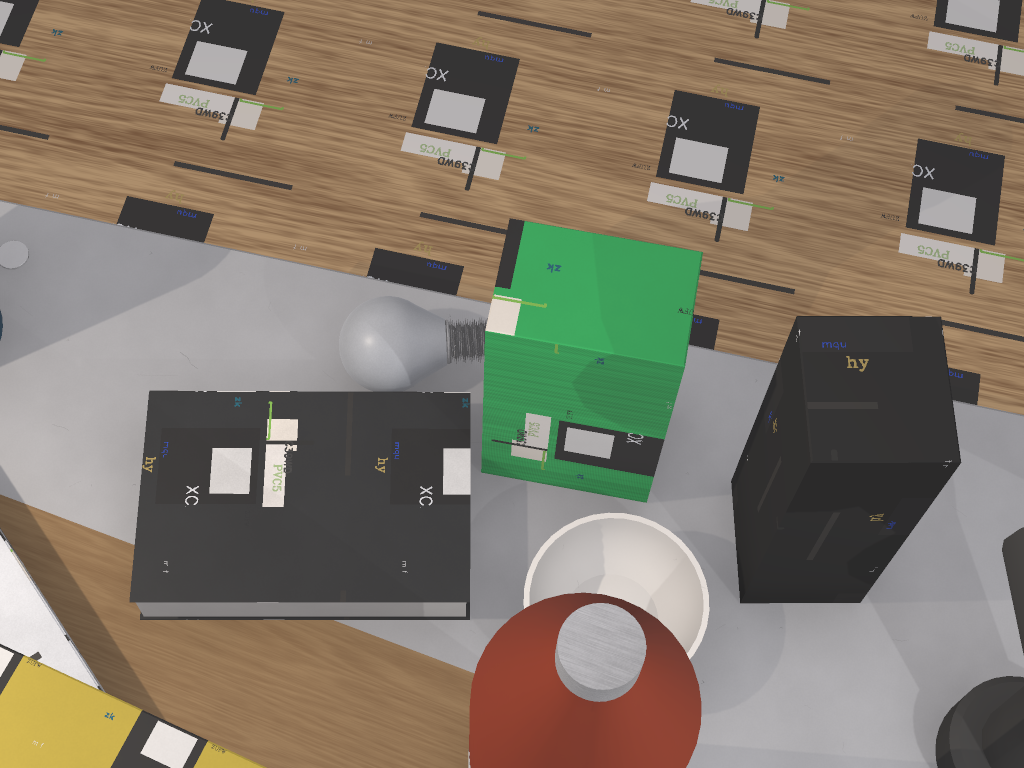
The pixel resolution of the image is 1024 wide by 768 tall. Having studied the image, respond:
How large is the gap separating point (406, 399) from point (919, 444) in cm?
29.9

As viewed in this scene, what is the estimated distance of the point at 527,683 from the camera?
0.589 meters

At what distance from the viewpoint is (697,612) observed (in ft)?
2.804

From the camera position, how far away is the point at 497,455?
0.887m

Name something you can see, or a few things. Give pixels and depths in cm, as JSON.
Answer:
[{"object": "box", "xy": [842, 457], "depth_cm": 70.7}, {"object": "bottle", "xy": [583, 690], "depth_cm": 55.4}]

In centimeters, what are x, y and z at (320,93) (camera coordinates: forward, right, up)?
(181.2, -21.0, 31.9)

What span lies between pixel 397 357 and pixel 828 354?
25.9 cm

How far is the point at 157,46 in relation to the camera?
1833 millimetres

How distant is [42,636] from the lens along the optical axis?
32.74 inches

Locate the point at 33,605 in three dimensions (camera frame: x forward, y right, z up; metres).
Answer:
(0.838, -0.243, -0.113)

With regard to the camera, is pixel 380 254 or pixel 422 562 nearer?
pixel 422 562

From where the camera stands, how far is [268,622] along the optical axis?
875mm

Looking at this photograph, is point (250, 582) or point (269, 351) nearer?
point (250, 582)

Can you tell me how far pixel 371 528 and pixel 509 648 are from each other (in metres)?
0.264

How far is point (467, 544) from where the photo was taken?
86.3cm

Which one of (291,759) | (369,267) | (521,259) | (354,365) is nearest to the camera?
(521,259)

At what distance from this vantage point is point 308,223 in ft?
5.715

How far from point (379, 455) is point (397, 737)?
0.148m
